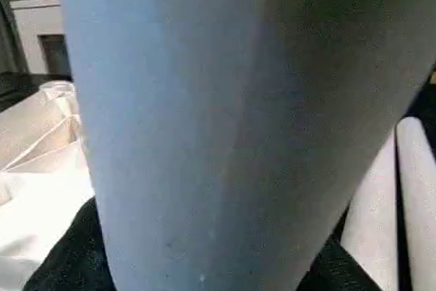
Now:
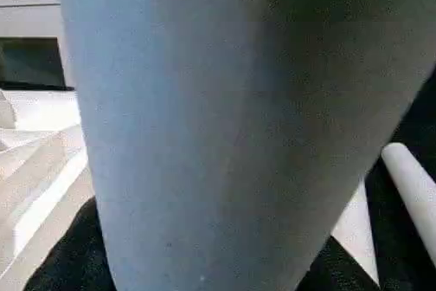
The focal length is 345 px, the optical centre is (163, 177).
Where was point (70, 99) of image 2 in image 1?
hidden
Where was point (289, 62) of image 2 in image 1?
on the gripper
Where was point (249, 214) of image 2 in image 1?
on the gripper
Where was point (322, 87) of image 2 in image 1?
on the gripper
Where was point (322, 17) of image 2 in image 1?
on the gripper
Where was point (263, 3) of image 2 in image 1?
on the gripper
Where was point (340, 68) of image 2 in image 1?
on the gripper
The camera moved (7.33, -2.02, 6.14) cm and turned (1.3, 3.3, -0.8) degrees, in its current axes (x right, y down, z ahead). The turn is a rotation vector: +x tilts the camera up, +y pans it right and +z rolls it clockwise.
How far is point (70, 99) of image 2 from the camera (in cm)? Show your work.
Match in image 1: hidden, so can't triangulate
Depth by eye ≈ 65.8 cm
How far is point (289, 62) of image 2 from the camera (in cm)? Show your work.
Match in image 1: it moves with the camera, so can't triangulate
Depth by eye ≈ 3.6 cm
